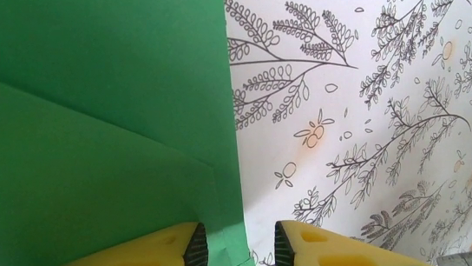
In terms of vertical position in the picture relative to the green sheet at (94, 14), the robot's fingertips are further down.
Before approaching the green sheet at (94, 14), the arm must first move 2.8cm left and 6.1cm up.
